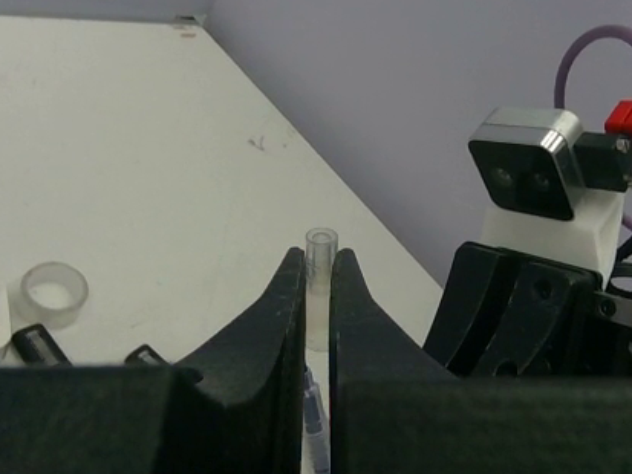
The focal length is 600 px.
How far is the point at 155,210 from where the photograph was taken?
0.616m

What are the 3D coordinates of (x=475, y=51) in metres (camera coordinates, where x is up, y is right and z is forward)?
(0.235, 0.201, 0.731)

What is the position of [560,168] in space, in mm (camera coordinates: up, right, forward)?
(26, 92, 218)

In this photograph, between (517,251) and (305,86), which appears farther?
(305,86)

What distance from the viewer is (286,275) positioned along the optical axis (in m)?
0.129

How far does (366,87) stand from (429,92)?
98 millimetres

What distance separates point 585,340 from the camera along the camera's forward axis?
0.226m

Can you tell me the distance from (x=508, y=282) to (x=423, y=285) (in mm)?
535

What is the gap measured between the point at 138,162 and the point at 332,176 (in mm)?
281

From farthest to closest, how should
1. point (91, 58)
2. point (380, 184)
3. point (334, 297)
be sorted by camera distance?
point (380, 184), point (91, 58), point (334, 297)

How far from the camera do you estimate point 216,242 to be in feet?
2.064

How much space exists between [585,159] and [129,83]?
0.632 meters

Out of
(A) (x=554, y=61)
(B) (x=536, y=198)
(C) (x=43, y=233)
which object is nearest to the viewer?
(B) (x=536, y=198)

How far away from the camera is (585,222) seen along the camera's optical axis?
229 mm

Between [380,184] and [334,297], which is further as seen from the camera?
[380,184]

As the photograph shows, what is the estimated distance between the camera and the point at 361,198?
87.5cm

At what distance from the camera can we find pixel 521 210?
246 mm

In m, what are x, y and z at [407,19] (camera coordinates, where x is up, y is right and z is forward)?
(0.291, 0.123, 0.774)

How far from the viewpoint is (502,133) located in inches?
9.07

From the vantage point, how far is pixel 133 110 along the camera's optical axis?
704mm

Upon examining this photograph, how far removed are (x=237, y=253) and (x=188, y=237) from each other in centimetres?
5.4

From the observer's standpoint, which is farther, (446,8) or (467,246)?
(446,8)

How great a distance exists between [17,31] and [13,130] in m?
0.178
